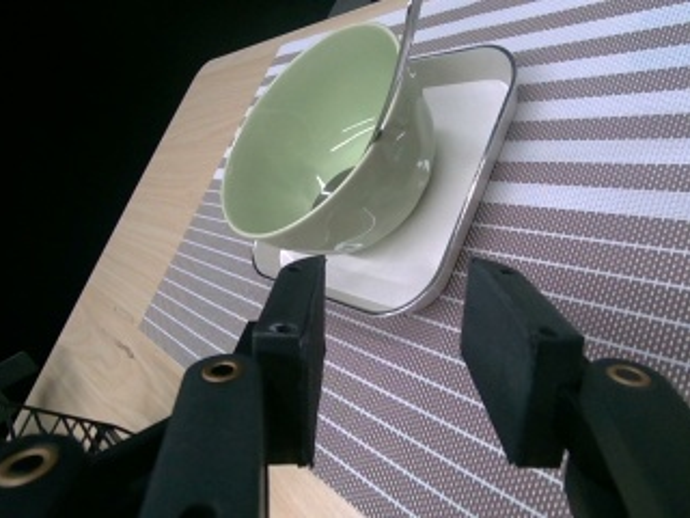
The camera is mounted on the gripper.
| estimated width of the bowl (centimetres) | 10.8 |
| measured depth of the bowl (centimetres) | 29.0 |
